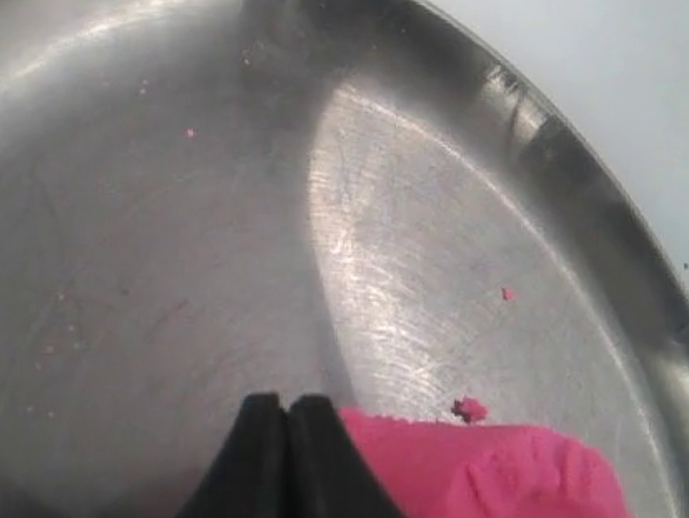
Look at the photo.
Which one is farther, camera-wise: the plate @ [80, 209] or the surface at [338, 492]? Return JSON.
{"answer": "plate @ [80, 209]"}
Which one is farther, camera-wise: the surface at [666, 365] or the surface at [67, 267]? Return JSON.
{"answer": "surface at [666, 365]"}
Which one is farther, camera-wise: the surface at [393, 517] or the surface at [368, 252]? Return JSON.
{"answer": "surface at [368, 252]"}
Which one is farther, camera-wise: the surface at [348, 89] or the surface at [688, 145]? Return JSON.
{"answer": "surface at [688, 145]"}
how far apart the surface at [348, 89] and the plate @ [80, 209]
[m] Return JSON.
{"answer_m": 0.084}
Could you work out the distance between the surface at [338, 492] and the surface at [666, 365], in m? Return JSON.
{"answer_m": 0.178}
From the surface at [67, 267], how far is the surface at [688, 145], in m? Return JSON.
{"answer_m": 0.274}
Estimate how far the surface at [368, 252] lies from the surface at [393, 517] in the physical scene. [m] Return JSON.
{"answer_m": 0.107}
